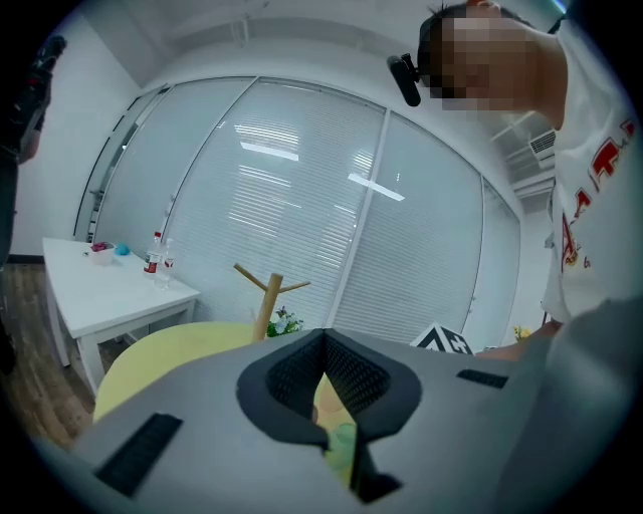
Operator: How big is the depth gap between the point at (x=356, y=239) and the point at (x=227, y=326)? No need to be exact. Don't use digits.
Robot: two hundred twenty-three millimetres
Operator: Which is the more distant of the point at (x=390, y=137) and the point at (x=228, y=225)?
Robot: the point at (x=390, y=137)
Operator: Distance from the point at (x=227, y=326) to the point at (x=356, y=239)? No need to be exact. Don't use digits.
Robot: seven hundred forty-five millimetres
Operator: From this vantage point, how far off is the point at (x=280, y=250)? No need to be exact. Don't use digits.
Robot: seven hundred fifty-eight millimetres
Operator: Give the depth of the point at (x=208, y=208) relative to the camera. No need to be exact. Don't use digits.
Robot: seven hundred seventeen millimetres
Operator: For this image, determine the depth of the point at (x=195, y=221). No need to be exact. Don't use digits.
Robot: seven hundred five millimetres
